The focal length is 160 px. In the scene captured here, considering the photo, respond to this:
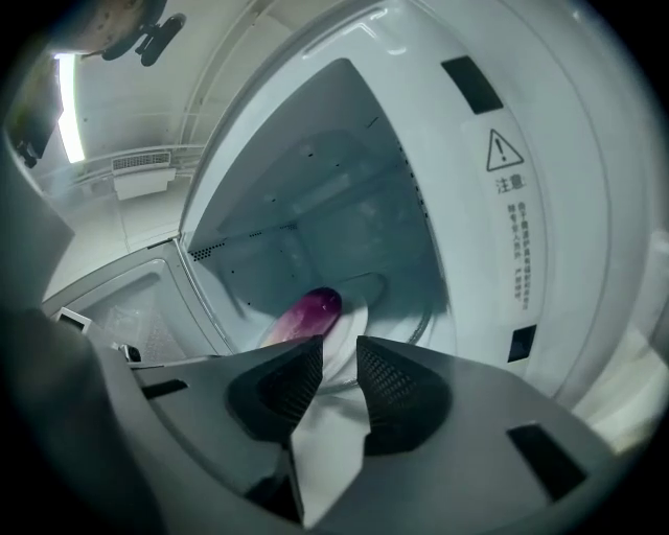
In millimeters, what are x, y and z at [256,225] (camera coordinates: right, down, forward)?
(-146, -64, 270)

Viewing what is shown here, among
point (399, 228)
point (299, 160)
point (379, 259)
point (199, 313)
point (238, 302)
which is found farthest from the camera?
point (379, 259)

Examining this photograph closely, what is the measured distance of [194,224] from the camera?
132 mm

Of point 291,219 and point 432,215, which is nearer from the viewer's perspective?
point 432,215

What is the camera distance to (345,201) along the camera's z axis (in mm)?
311

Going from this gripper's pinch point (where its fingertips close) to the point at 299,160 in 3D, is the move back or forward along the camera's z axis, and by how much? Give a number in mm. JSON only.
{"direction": "forward", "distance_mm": 37}

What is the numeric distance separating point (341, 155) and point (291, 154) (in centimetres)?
8.3

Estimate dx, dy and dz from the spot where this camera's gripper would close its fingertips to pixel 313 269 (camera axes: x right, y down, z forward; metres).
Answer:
(-0.051, -0.029, 0.296)

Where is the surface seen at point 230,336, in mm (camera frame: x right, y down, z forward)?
(-164, 121, 205)

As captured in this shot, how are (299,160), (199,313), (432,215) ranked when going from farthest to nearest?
1. (199,313)
2. (299,160)
3. (432,215)

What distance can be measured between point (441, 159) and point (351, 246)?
306 mm

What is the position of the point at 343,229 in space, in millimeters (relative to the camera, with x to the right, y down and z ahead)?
(17, -67, 340)

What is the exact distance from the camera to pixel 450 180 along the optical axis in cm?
4.0

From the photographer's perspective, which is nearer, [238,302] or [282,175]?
[282,175]

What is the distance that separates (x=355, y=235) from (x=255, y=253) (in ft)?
0.690

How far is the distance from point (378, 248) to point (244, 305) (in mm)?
280

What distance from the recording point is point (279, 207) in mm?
269

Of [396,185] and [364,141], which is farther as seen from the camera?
[396,185]

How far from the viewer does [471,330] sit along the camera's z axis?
0.050 meters

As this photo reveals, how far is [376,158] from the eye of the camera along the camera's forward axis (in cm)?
19.1

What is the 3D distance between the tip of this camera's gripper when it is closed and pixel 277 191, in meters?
0.195

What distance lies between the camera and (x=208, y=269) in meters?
0.203

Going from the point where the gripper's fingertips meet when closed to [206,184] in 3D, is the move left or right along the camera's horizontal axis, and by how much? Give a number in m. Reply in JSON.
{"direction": "left", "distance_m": 0.097}

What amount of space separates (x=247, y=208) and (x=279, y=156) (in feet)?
0.398

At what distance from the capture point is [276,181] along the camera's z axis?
0.166 m

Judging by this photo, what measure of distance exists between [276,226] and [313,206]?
93 mm

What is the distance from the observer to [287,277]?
1.157 ft
